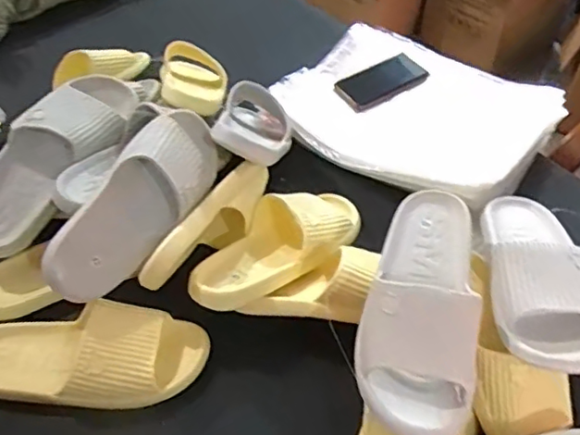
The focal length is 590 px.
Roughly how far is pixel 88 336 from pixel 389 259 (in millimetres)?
338

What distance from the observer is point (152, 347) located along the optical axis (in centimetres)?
66.0

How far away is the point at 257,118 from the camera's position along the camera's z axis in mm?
963

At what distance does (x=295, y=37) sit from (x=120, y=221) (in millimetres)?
960

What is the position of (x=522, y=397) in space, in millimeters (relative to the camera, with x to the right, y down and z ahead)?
(227, 176, 576)

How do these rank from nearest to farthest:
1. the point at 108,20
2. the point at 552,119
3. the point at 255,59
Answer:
the point at 552,119 < the point at 108,20 < the point at 255,59

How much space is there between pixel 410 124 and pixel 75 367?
2.218 feet

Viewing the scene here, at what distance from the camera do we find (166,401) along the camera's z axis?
66.3 centimetres

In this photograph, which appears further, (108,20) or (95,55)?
(108,20)

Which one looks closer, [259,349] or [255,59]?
[259,349]

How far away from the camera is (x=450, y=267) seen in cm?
62.7

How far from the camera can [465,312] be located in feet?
1.77

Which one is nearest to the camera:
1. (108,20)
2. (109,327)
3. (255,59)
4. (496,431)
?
(496,431)

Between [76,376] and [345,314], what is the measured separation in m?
0.30

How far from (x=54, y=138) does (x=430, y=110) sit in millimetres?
616

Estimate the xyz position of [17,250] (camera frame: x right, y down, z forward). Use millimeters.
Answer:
(-337, 41, 741)

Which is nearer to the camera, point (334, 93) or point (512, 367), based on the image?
point (512, 367)

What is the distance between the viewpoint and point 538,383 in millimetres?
583

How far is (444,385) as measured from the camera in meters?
0.54

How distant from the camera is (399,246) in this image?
2.112ft

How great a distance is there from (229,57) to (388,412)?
111.1 centimetres

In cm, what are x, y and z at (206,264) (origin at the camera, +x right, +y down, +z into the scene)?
(-10.1, 5.7, 72.4)

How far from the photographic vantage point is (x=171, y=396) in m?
0.65
